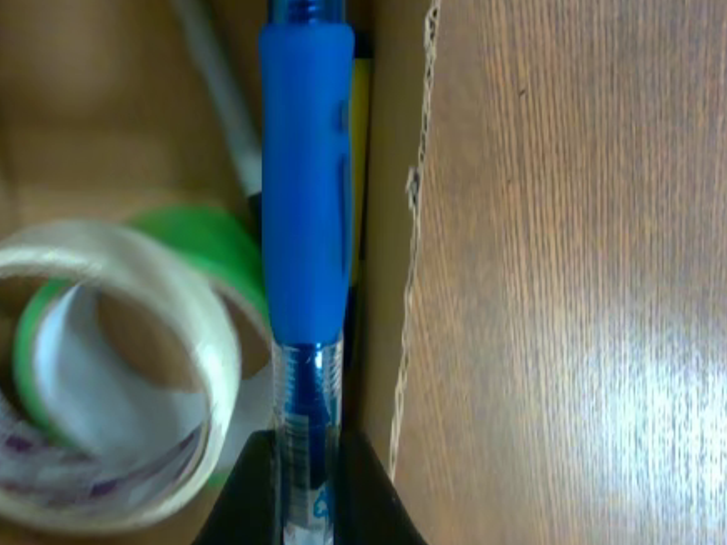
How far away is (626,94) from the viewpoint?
19.6cm

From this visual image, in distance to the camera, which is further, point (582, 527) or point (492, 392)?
point (582, 527)

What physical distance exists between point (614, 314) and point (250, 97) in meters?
0.167

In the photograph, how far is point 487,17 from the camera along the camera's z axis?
183mm

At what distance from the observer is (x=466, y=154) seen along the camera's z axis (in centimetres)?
20.0

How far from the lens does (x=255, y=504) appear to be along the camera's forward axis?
6.7 cm

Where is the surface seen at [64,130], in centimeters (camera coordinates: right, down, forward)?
(-10.9, -5.2, 18.8)

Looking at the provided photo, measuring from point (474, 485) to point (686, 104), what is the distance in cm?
18.0

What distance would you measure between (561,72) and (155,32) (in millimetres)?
140

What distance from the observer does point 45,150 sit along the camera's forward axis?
0.190 meters

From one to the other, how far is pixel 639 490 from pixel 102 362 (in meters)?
0.249

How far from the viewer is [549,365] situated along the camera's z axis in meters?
0.235

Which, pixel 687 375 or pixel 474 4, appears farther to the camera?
pixel 687 375

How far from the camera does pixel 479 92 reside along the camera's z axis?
192 mm

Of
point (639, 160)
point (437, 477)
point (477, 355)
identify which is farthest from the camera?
point (437, 477)

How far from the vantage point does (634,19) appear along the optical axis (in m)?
0.187

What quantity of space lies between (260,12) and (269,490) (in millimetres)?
160

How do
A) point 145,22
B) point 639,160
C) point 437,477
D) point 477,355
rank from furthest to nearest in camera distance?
point 437,477 > point 477,355 > point 639,160 > point 145,22

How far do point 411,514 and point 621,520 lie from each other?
4.01 inches

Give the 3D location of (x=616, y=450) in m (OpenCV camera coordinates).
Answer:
(0.114, 0.081, 0.255)

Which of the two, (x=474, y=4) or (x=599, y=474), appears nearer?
(x=474, y=4)

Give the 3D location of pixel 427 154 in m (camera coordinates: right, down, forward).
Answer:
(0.023, -0.043, 0.198)

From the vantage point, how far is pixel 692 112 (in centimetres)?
20.1
